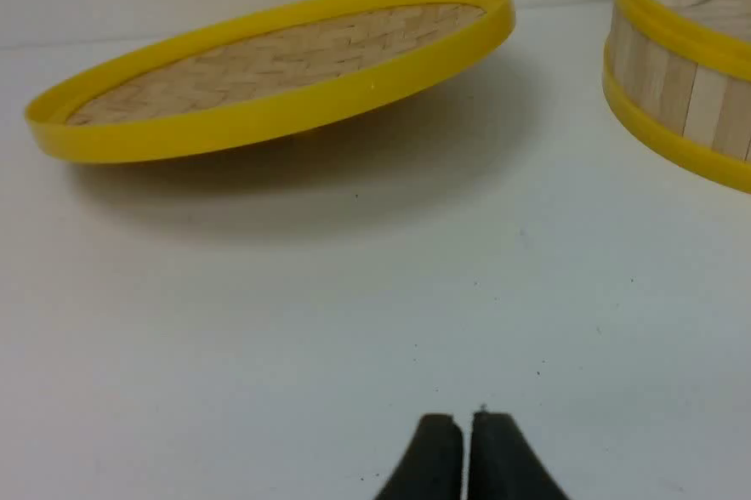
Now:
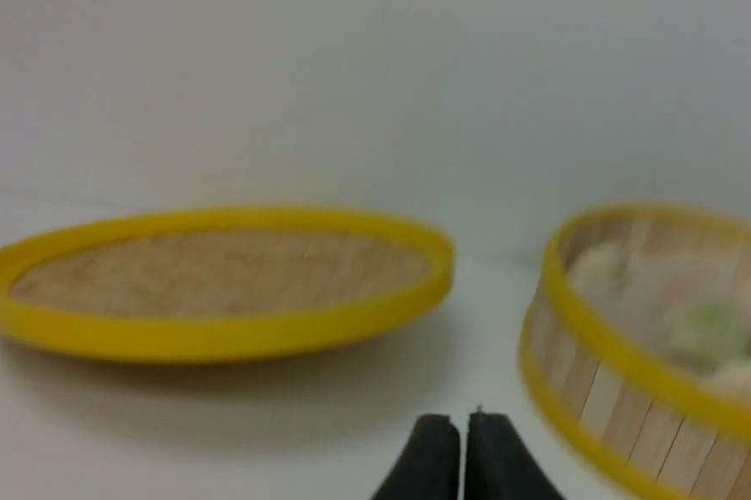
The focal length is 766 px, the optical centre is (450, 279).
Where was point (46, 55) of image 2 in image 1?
out of view
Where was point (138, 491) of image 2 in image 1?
[239, 287]
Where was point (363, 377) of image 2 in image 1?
[441, 145]
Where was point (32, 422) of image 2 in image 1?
[124, 245]
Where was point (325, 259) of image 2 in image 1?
[375, 37]
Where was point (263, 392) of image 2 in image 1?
[341, 179]
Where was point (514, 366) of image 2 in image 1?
[602, 104]
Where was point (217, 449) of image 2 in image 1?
[307, 237]
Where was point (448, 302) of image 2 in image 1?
[518, 56]
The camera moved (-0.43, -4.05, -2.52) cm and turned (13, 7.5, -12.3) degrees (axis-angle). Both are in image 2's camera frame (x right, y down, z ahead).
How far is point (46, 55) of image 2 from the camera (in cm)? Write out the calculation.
In image 1: out of view, so can't triangulate
Depth by eye ≈ 49.7 cm
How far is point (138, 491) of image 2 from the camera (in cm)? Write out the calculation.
In image 1: (239, 287)
Lens distortion: small
Corrected for the turn = (239, 287) rotated by (-13, -7.5, 12.3) degrees = (105, 407)
Parallax in y = 407 − 491 = -84 px
Pixels from centre = 407 − 279 = 128 px
Depth = (focal length × move down − pixels from centre × move ahead) ÷ parallax = (766 × (-4.05) − 128 × (-2.52)) ÷ (-84) = (-3102.3 − (-322.56)) ÷ (-84) = -2779.74 ÷ (-84) = 33.1 cm
